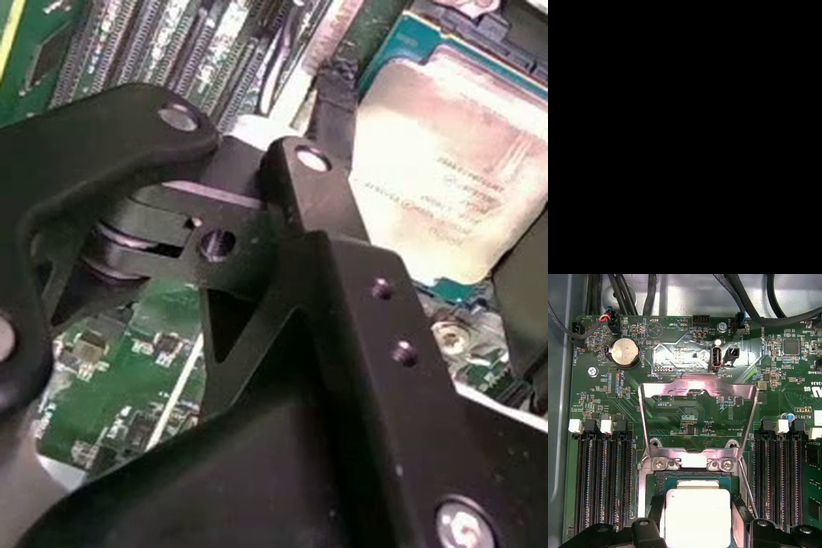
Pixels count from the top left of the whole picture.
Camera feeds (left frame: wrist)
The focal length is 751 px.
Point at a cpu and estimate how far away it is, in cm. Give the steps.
Location: (464, 151)
Endpoints: (359, 101), (537, 217)
Apparent size = √((537 − 359)² + (217 − 101)²) = 212 px
Real size ≈ 4.2 cm
Depth = focal length × real size / apparent size = 751 × 4.2 / 212 = 14.9 cm
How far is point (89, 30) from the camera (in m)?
0.137
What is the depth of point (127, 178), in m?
0.090
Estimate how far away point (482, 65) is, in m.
0.137
